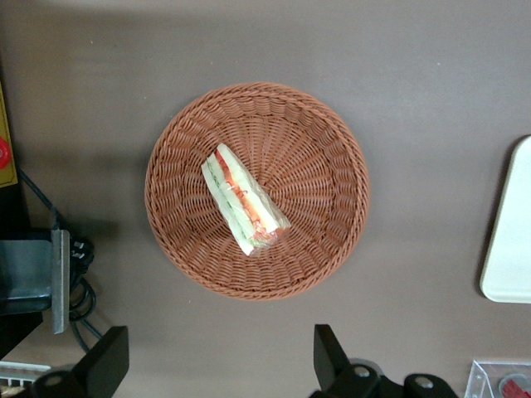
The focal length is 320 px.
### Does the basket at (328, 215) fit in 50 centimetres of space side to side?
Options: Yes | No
Yes

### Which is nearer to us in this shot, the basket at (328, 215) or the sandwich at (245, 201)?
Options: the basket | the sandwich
the sandwich

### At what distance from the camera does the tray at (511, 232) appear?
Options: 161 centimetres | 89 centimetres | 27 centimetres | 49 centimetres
49 centimetres

